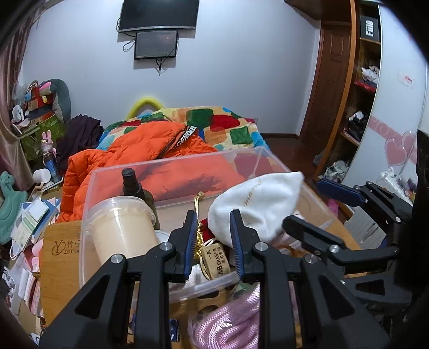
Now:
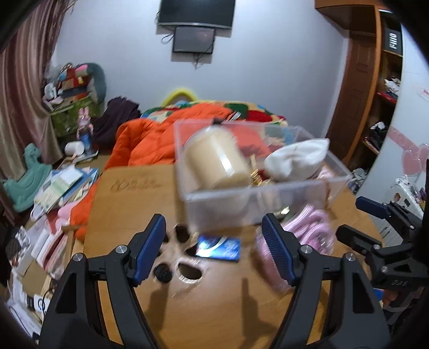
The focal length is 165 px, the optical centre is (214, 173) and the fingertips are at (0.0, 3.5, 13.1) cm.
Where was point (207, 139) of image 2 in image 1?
[109, 218]
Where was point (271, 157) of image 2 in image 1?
[213, 211]
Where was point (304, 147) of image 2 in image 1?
[264, 191]
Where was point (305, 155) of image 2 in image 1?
[265, 208]
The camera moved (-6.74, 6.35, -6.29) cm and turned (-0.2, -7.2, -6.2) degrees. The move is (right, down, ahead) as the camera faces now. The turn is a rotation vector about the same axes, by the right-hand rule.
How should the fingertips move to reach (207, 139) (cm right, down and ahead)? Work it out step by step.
Same point in image 1: (109, 218)
Lens distortion: too large to triangulate
Depth ~ 17.1 cm
Right of the camera = (x - centre x) * depth / focal length = (207 - 214) * 17.1 / 165 = -0.7 cm
Down from the camera = (y - centre y) * depth / focal length = (139 - 173) * 17.1 / 165 = -3.5 cm
Offset = (right, down, depth) - fingertips = (-0.7, -3.5, 17.1) - (0.0, 3.5, 13.1) = (-0.7, -7.0, 4.0) cm
Between the fingers? no
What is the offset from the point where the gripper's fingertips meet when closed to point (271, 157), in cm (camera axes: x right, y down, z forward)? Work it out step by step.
Same point in image 1: (213, 211)
Lens distortion: small
With the camera's turn undone = (213, 211) rotated by (0.2, 7.2, 6.2) degrees = (230, 211)
Parallax in y = 211 - 157 = 54 px
Pixels from centre = 211 - 173 = 38 px
Depth = (focal length * move down - pixels from centre * move ahead) / parallax = (165 * 6.35 - 38 * (-6.29)) / 54 = (1047.75 - (-239.02)) / 54 = 1286.77 / 54 = 23.8 cm
Right of the camera ~ 8.6 cm
Down from the camera ~ -2.4 cm
Offset = (right, down, depth) - fingertips = (8.6, -2.4, 23.8) - (0.0, 3.5, 13.1) = (8.6, -5.9, 10.7) cm
Between the fingers? no
